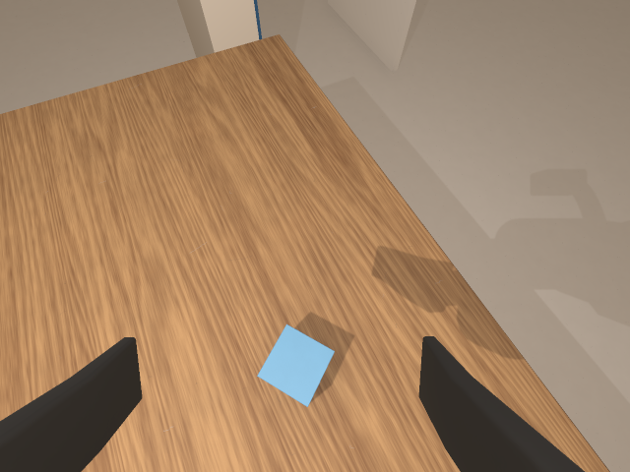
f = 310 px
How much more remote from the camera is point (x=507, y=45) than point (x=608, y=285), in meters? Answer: 0.71 metres
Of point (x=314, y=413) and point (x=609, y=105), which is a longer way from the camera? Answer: Point (x=609, y=105)
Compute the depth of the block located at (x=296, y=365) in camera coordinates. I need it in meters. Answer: 0.28 metres
